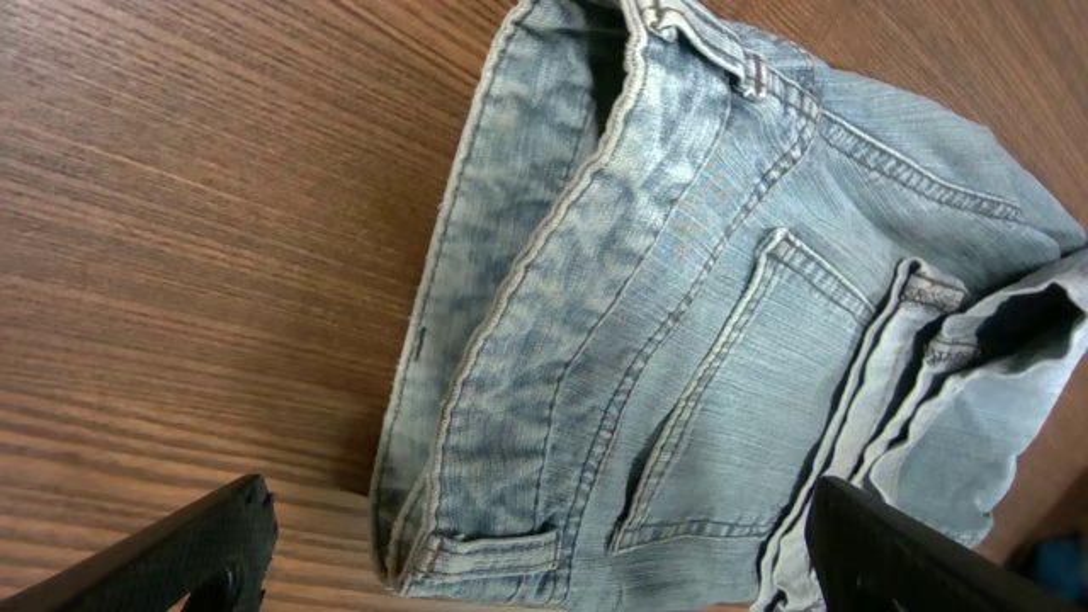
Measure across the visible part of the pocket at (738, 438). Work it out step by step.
Real size ≈ 13.2 cm
Endpoints: (685, 536), (832, 267)
Apparent size = sqrt((832 - 685)^2 + (536 - 267)^2) = 307 px
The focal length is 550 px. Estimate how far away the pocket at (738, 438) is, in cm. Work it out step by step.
Distance from the camera = focal length * real size / apparent size = 550 * 13.2 / 307 = 23.6 cm
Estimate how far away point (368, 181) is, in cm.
15.7
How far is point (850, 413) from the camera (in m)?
0.271
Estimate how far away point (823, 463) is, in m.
0.273
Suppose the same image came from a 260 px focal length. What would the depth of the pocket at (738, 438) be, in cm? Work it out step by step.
Distance from the camera = focal length * real size / apparent size = 260 * 13.2 / 307 = 11.2 cm
